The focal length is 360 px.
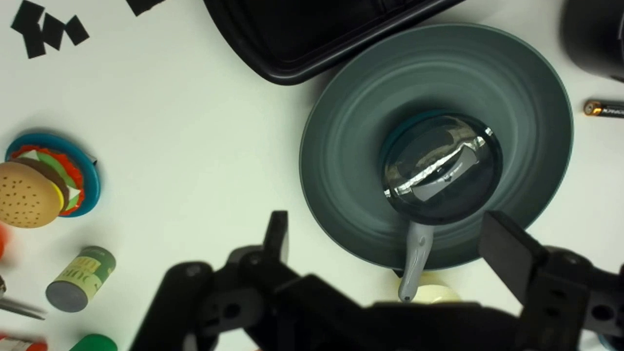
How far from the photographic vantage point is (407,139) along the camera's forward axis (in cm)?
32.6

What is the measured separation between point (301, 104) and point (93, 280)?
0.302 meters

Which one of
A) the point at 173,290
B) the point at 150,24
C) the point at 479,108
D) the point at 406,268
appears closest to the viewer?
the point at 173,290

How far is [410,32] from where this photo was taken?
0.958 feet

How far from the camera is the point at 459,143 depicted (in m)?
0.319

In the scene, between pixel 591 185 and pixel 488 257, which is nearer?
pixel 488 257

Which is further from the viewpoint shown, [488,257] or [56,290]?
[56,290]

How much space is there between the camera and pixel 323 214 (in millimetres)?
375

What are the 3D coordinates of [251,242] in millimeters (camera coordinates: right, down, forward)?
(-72, 78, 423)

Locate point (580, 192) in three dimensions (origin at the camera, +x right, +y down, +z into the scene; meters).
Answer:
(0.288, 0.016, 0.385)

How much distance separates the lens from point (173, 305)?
9.4 cm

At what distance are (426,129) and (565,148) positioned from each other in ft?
0.435

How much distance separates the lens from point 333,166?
0.372 metres

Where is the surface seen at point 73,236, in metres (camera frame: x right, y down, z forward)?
(-0.285, 0.071, 0.424)

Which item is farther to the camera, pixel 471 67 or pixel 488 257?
pixel 471 67

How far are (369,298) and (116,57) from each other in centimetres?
39.0

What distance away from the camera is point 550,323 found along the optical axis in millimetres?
80

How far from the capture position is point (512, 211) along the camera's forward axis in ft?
1.237

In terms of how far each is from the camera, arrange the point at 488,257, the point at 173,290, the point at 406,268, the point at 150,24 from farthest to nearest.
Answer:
the point at 406,268 → the point at 150,24 → the point at 488,257 → the point at 173,290

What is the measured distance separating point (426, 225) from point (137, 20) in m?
0.333

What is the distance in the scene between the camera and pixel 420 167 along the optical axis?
1.071 feet

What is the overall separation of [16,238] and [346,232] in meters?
0.393

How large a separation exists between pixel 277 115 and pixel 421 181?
0.154 meters
